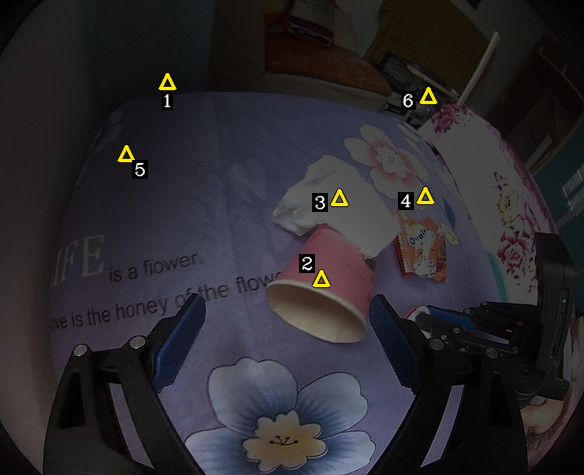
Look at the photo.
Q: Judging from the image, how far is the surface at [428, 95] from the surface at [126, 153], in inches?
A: About 71.9 inches.
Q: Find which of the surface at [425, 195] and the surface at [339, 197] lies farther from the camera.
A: The surface at [425, 195].
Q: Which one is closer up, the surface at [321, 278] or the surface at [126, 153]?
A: The surface at [321, 278].
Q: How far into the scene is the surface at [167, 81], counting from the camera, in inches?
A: About 11.5 inches.
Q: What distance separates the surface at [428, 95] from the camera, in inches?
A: About 45.1 inches.
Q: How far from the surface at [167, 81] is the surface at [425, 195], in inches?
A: About 19.1 inches.
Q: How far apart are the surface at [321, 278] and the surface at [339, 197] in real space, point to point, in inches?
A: About 3.2 inches.
